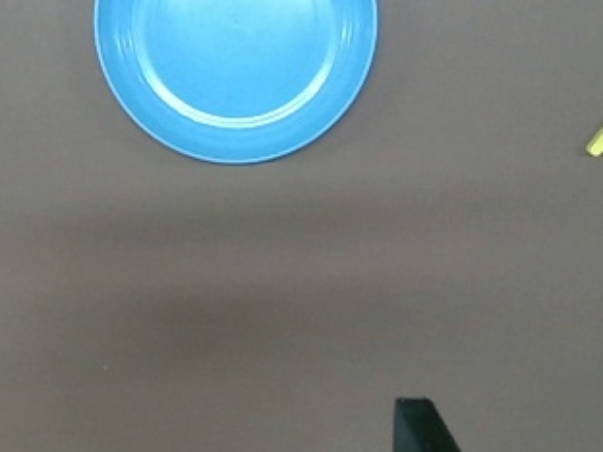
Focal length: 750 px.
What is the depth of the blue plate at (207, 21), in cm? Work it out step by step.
Real span ≈ 19.6 cm
Edges: (95, 21), (375, 21)
Span in pixels = 375 − 95 = 280 px
Distance from the camera = focal length × real span / span in pixels = 750 × 19.6 / 280 = 52.5 cm
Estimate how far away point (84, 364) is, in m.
0.58
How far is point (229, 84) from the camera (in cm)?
54.3
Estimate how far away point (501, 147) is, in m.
0.55
